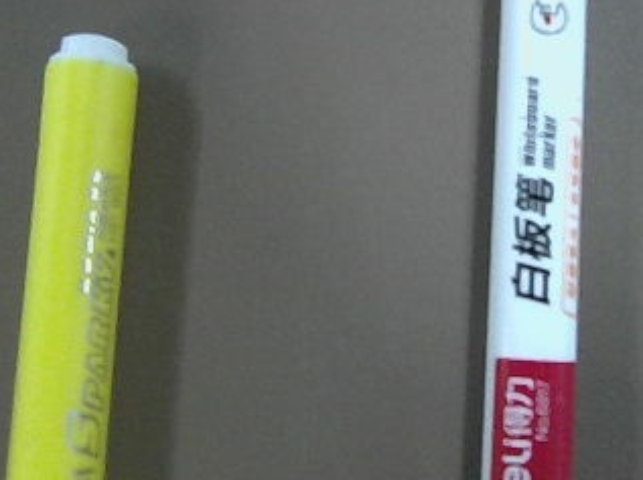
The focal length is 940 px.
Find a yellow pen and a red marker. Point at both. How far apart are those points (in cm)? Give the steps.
Yellow pen: pixel (76, 329), depth ≈ 15.5 cm
Red marker: pixel (536, 268), depth ≈ 15.7 cm
Offset in the image plane ≈ 7.7 cm
Depth offset = 15.7 - 15.5 = 0.2 cm
Straight-line distance = sqrt(offset in the image plane^2 + depth offset^2) = sqrt(7.7^2 + 0.2^2) = 7.7 cm
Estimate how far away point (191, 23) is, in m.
0.18
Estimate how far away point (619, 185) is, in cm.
17.4
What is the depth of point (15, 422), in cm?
15.4
